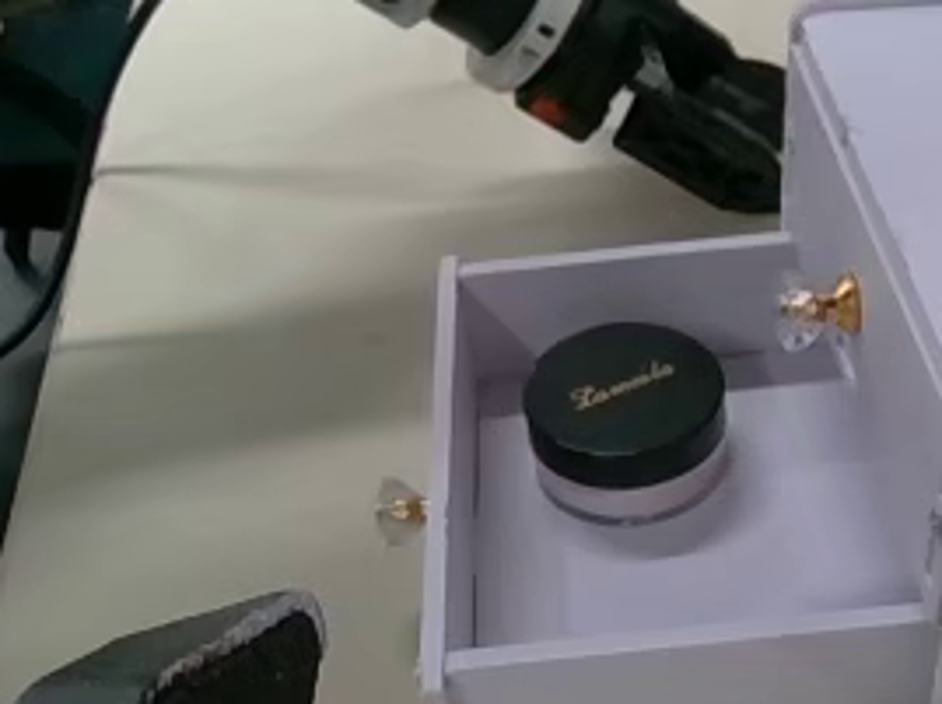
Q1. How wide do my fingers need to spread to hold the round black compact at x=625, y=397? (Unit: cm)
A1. 5.0cm

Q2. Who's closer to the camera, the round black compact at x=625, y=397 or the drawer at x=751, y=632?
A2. The drawer

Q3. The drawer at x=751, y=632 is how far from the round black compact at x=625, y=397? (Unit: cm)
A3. 9.5cm

